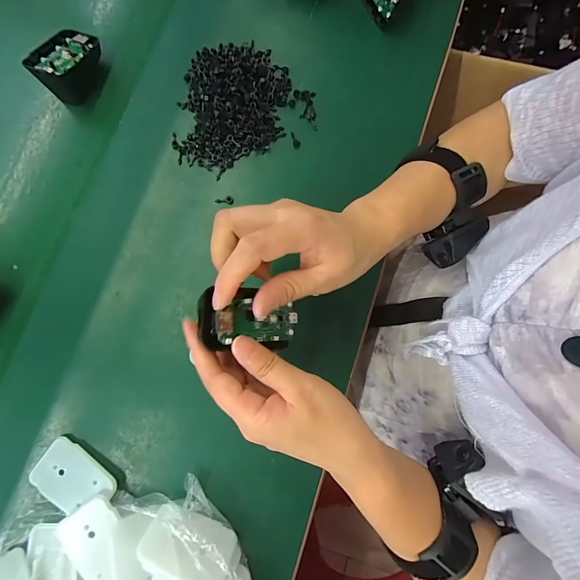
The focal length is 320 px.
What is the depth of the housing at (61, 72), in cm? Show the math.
Edge pixels: (35, 49), (89, 99)
Real size ≈ 7.5 cm
Size in the image = sqrt((89 - 35)^2 + (99 - 49)^2) = 74 px
Distance from the camera = focal length * real size / size in the image = 320 * 7.5 / 74 = 32.4 cm
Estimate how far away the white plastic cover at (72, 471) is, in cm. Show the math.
Edge pixels: (48, 448), (110, 499)
Real size ≈ 6.6 cm
Size in the image = sqrt((110 - 48)^2 + (499 - 448)^2) = 80 px
Distance from the camera = focal length * real size / size in the image = 320 * 6.6 / 80 = 26.4 cm
